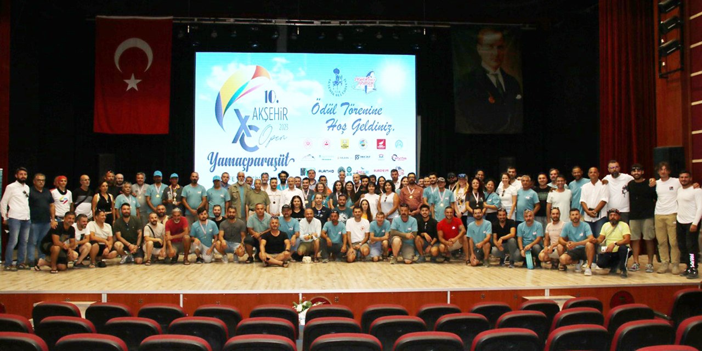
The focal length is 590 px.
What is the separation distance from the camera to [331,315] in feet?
13.6

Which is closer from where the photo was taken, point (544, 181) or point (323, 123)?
point (544, 181)

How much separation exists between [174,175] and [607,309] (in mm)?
7026

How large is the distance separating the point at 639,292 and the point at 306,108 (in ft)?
25.0

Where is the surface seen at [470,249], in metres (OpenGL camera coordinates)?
(1.85, -1.15, -9.12)

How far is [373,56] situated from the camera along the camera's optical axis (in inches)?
501

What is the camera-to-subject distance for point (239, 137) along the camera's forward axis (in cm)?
1230

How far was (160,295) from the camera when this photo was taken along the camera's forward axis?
21.5 feet

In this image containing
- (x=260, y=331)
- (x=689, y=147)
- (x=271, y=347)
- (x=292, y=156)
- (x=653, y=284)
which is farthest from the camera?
(x=292, y=156)

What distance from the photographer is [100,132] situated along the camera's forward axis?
1247 centimetres

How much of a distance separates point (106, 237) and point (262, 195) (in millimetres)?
2582

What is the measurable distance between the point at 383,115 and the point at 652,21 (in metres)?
5.33

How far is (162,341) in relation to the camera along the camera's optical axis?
282 cm

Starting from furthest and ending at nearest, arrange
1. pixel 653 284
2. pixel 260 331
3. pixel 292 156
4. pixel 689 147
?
1. pixel 292 156
2. pixel 689 147
3. pixel 653 284
4. pixel 260 331

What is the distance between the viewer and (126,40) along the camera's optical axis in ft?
39.0

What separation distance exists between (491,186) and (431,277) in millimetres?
2471

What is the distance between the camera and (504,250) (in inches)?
354

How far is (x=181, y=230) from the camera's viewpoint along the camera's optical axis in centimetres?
921

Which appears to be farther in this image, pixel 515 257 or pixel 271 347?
pixel 515 257

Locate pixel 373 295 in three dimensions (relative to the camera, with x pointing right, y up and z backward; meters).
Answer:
(0.25, -1.35, -6.65)

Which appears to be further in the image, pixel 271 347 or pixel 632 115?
pixel 632 115

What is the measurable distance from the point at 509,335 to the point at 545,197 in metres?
6.84

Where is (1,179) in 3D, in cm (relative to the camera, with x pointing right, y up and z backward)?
(-549, -6, -926)
